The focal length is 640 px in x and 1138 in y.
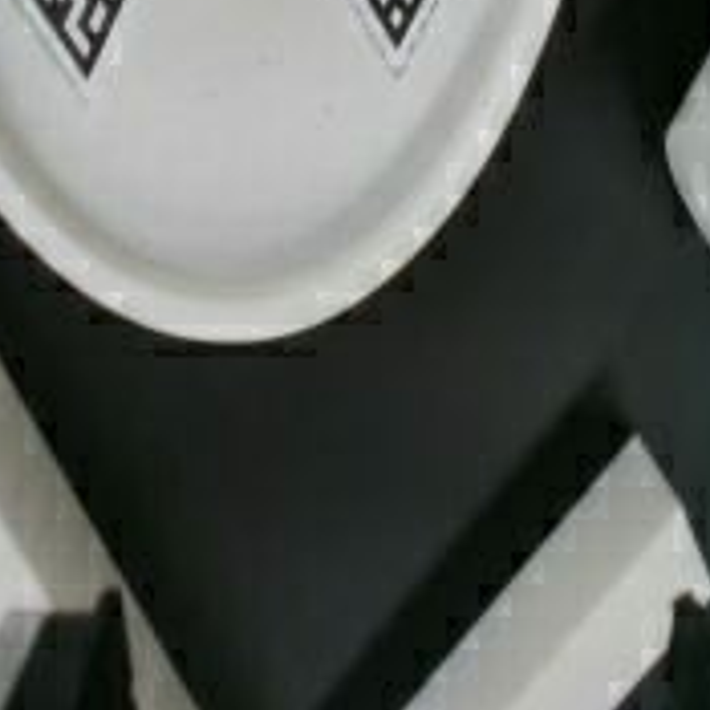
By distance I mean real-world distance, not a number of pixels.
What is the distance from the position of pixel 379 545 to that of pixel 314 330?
4.7cm

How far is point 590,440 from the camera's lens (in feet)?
0.680

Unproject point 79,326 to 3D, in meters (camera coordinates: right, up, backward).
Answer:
(-0.084, 0.005, -0.195)

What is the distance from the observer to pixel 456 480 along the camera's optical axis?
0.208m

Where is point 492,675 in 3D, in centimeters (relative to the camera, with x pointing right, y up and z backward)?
(4.3, -5.6, -20.3)

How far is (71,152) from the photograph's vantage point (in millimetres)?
183

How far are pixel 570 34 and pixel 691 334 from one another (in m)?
0.068

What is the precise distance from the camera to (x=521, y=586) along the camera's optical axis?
0.203m

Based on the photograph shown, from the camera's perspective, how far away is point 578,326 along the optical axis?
0.199m

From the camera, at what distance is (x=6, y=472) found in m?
0.183

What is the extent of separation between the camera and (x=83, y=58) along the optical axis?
7.02 inches

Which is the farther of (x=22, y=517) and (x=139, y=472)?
(x=139, y=472)

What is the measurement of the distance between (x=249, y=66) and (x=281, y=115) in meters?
0.012

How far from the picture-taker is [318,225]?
186 mm

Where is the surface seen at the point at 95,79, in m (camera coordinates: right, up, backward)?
(-0.073, 0.044, -0.180)

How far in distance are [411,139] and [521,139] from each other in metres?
0.033

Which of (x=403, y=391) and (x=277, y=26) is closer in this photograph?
(x=277, y=26)

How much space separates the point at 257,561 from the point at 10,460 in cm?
7.5

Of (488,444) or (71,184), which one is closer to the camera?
(71,184)

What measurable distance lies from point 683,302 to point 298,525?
0.128m

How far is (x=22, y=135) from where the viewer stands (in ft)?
0.587
